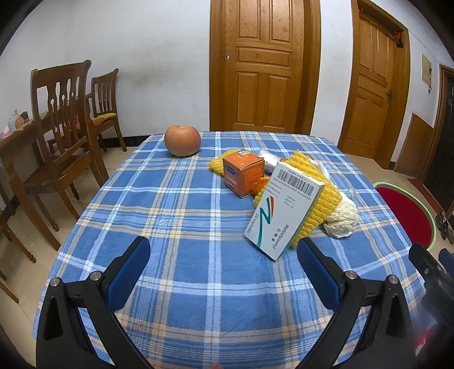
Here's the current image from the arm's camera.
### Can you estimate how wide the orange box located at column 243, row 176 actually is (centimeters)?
5.9

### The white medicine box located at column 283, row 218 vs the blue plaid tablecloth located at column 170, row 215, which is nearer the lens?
white medicine box

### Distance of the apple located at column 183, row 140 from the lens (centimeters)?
32.1

